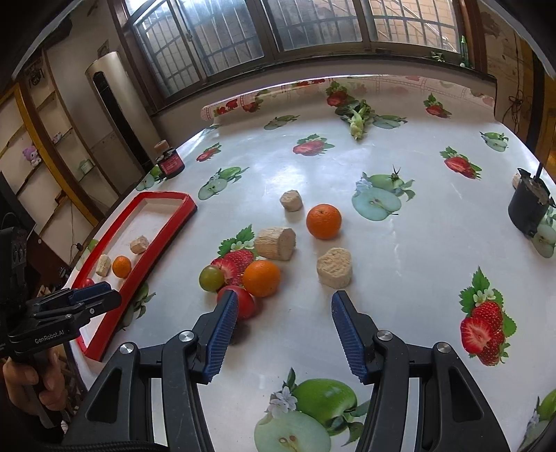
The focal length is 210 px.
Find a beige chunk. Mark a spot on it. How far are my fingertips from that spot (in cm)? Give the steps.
Where the fingertips would meet: at (285, 298), depth: about 12.9 cm
Beige chunk: at (334, 264), depth: about 16.7 cm
Ahead = object depth - fingertip depth = 16.7 - 12.9 = 3.8 cm
Right of the fingertips: about 4.0 cm
Down from the fingertips: about -1.7 cm
Total distance = sqrt(ahead^2 + right^2 + down^2) = sqrt(3.8^2 + 4.0^2 + (-1.7)^2) = 5.8 cm
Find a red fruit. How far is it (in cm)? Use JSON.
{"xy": [242, 258], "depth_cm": 23.5}
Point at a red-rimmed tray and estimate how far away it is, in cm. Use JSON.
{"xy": [139, 272], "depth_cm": 24.0}
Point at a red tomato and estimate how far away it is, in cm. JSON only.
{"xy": [246, 303], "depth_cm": 17.4}
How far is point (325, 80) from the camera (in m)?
0.406
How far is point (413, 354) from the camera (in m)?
0.066
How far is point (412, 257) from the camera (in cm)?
17.9
